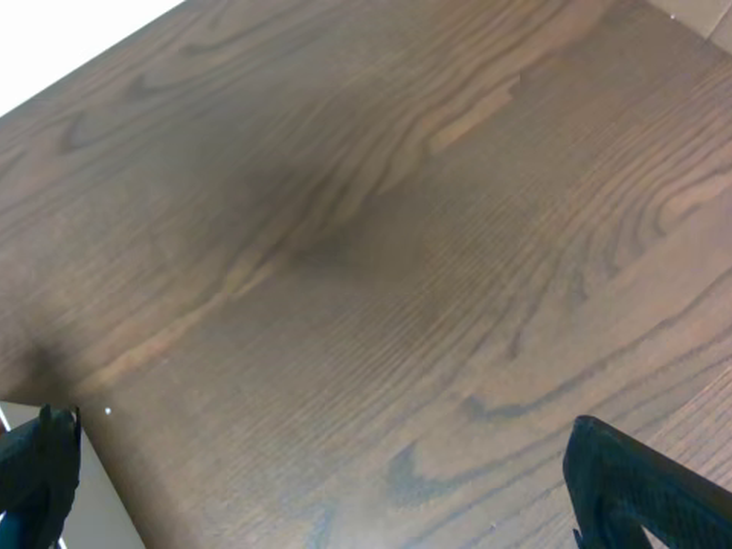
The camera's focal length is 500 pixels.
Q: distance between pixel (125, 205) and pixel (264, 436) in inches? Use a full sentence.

The distance from pixel (125, 205) to pixel (264, 436) is 10.3 in.

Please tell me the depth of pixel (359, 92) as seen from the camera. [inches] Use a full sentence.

The distance from the camera to pixel (359, 92) comes out to 19.5 in.

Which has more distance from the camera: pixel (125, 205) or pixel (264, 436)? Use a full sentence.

Between pixel (264, 436) and pixel (125, 205), the object deeper in the scene is pixel (125, 205).

